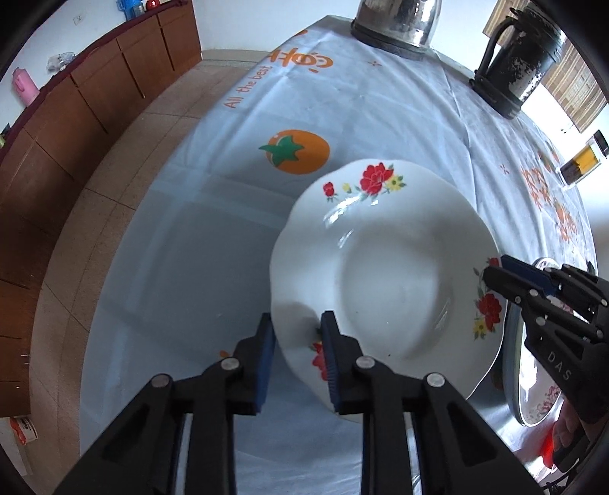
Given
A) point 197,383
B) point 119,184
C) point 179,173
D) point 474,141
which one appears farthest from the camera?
point 119,184

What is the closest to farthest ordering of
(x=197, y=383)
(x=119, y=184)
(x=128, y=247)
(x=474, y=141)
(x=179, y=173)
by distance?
1. (x=197, y=383)
2. (x=128, y=247)
3. (x=179, y=173)
4. (x=474, y=141)
5. (x=119, y=184)

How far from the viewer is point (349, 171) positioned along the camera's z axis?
140 mm

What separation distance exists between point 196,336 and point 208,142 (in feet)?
0.527

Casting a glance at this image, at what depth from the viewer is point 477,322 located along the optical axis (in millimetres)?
129

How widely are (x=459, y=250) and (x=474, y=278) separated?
2.5 centimetres

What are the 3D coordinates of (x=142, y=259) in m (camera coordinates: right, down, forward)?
(-0.115, -0.001, 0.145)

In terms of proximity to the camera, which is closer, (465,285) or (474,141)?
(465,285)

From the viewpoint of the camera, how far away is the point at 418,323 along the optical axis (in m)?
0.143

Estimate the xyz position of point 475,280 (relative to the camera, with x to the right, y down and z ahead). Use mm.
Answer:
(137, 15, 140)

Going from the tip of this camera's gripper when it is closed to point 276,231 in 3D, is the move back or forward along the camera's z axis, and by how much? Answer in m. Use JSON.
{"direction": "forward", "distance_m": 0.027}

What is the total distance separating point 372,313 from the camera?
142 millimetres

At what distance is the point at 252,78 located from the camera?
0.687 feet

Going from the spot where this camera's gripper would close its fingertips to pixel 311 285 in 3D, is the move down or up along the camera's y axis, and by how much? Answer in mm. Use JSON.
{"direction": "up", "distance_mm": 21}

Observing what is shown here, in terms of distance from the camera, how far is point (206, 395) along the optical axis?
6.0 cm

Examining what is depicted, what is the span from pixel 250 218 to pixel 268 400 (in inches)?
4.85

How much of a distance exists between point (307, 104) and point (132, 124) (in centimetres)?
181.2

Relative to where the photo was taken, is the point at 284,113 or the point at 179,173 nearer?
the point at 179,173

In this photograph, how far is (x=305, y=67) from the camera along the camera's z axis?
224mm

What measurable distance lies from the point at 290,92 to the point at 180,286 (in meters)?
0.221

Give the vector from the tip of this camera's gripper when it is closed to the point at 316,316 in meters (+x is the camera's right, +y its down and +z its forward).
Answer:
(0.011, -0.003, -0.003)

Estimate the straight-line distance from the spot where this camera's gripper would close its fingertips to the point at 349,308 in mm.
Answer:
35

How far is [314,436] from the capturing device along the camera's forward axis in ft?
0.396

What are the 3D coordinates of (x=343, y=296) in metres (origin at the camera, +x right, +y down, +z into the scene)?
(0.029, 0.023, 0.144)

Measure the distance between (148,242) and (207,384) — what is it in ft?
0.427

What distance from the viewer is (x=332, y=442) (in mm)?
120

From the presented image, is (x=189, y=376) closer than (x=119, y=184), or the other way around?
(x=189, y=376)
